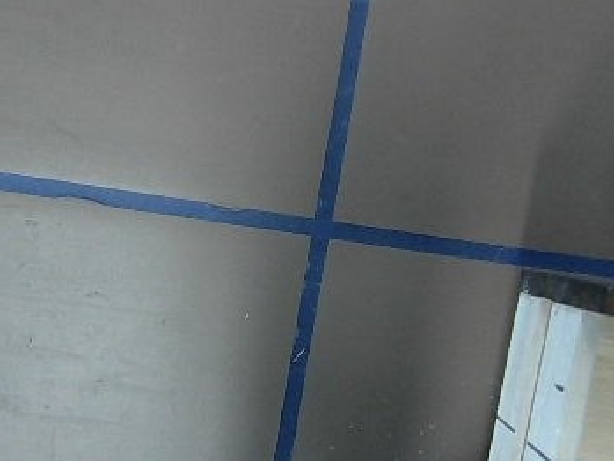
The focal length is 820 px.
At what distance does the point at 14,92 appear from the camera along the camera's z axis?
0.428 m

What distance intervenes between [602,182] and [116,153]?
26.2 cm

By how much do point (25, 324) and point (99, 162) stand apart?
99mm

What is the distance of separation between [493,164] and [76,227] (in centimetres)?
22.7

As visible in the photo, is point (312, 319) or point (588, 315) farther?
point (312, 319)

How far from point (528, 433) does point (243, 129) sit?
0.213 meters

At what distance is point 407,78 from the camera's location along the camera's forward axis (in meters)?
0.445

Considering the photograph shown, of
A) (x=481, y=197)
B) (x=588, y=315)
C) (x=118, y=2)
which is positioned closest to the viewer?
(x=588, y=315)

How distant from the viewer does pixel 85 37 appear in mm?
428

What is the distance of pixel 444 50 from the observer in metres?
0.445

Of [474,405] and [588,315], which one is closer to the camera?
[588,315]

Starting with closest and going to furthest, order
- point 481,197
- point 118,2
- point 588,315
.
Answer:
point 588,315
point 118,2
point 481,197

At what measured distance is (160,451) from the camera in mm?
456

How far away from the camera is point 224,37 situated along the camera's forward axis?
43.5 centimetres

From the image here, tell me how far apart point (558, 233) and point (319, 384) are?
154 mm

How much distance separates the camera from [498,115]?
17.79 inches

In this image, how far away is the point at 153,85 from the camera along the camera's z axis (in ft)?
1.424

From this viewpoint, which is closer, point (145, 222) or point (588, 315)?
point (588, 315)

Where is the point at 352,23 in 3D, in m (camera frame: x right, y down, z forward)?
(0.023, -0.107, 0.440)

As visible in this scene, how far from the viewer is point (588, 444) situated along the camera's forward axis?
1.168 feet

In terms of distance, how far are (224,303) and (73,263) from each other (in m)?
0.086

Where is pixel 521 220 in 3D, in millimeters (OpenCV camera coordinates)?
(116, -5, 459)

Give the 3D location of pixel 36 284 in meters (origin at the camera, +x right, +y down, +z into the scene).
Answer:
(-0.148, 0.029, 0.440)
